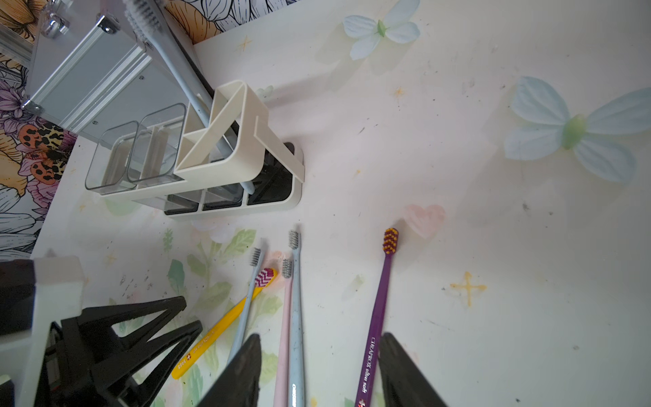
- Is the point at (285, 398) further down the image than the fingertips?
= yes
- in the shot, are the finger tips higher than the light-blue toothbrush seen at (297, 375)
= yes
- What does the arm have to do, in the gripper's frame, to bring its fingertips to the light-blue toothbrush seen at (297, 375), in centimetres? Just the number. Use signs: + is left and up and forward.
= [+2.4, -15.0, +7.4]
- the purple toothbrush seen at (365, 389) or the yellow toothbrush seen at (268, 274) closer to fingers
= purple toothbrush
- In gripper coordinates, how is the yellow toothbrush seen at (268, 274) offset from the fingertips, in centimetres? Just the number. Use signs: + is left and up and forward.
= [+6.2, -9.2, +14.5]
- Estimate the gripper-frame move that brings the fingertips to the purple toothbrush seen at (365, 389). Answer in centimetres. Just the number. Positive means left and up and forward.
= [-3.9, -13.1, +5.2]
